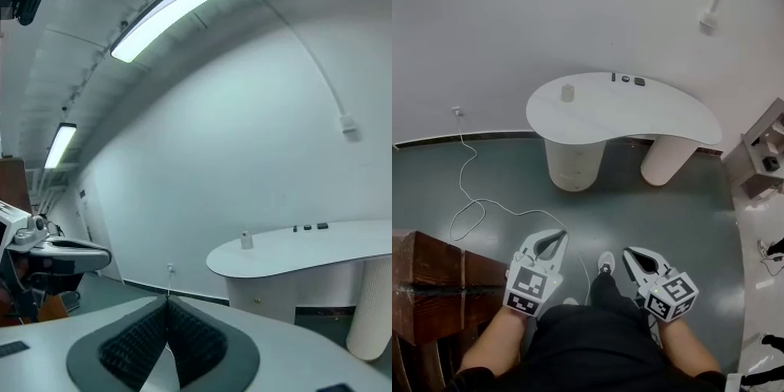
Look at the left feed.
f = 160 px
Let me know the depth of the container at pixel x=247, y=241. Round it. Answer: The container at pixel x=247, y=241 sits about 0.9 m away.
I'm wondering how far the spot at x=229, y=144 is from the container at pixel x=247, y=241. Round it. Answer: Around 0.7 m.
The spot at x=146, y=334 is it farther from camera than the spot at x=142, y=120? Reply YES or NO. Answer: NO
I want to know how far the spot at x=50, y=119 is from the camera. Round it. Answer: It's 1.5 m away.
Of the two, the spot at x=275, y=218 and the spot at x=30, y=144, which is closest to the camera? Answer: The spot at x=275, y=218 is in front.
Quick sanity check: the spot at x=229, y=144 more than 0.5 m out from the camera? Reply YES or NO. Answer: YES
